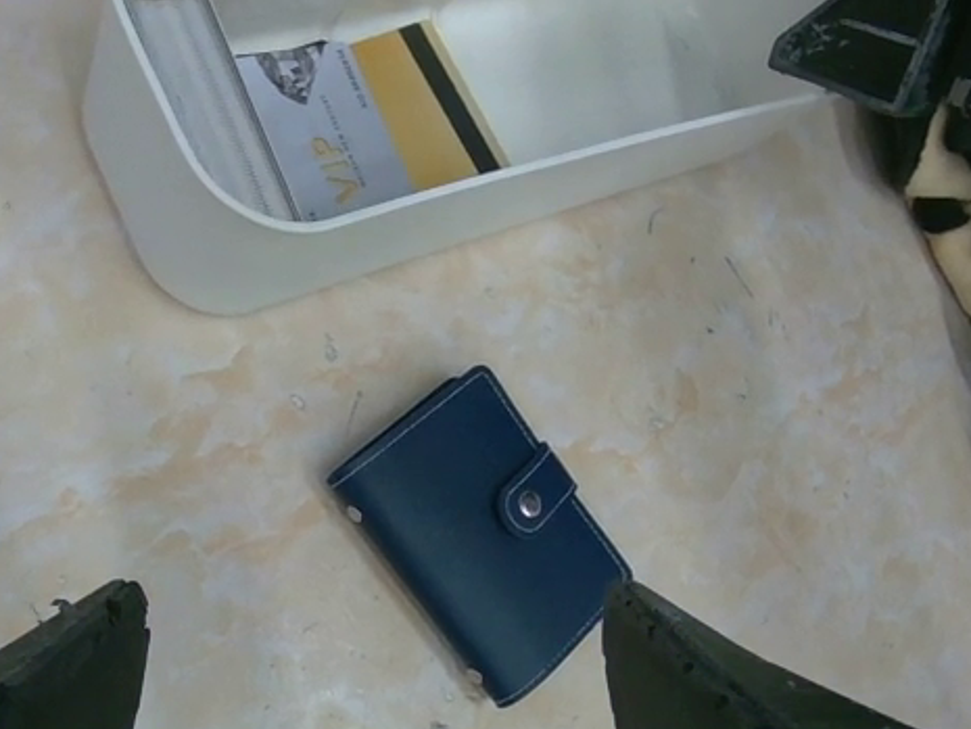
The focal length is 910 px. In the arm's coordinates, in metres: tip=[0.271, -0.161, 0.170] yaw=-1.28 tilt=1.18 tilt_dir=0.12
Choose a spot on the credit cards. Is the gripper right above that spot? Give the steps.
Credit cards: pixel (372, 113)
Where the gripper would land: (176, 671)
Error right in the image ~ 0.059 m
Error up in the image ~ 0.216 m
Image right, in the arm's axes = (cos(yaw), sin(yaw)) = (cos(-1.28), sin(-1.28)) = (0.287, -0.958)
Image up, in the arm's axes = (-sin(yaw), cos(yaw)) = (0.958, 0.287)
Move = error right * image right + error up * image up = 0.059 * (0.287, -0.958) + 0.216 * (0.958, 0.287) = (0.224, 0.005) m
New position = tip + move = (0.271, -0.161) + (0.224, 0.005) = (0.495, -0.156) m
Distance to move = sqrt(0.224**2 + 0.005**2) = 0.224 m
Lined up (within 0.02 m)? 0.224 >= 0.02, so no
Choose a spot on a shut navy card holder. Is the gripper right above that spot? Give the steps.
Shut navy card holder: pixel (475, 533)
Where the gripper would land: (176, 671)
Error right in the image ~ 0.100 m
Error up in the image ~ 0.051 m
Image right, in the arm's axes = (cos(yaw), sin(yaw)) = (cos(-1.28), sin(-1.28)) = (0.287, -0.958)
Image up, in the arm's axes = (-sin(yaw), cos(yaw)) = (0.958, 0.287)
Move = error right * image right + error up * image up = 0.100 * (0.287, -0.958) + 0.051 * (0.958, 0.287) = (0.078, -0.081) m
New position = tip + move = (0.271, -0.161) + (0.078, -0.081) = (0.349, -0.242) m
Distance to move = sqrt(0.078**2 + (-0.081)**2) = 0.112 m
Lined up (within 0.02 m)? 0.112 >= 0.02, so no
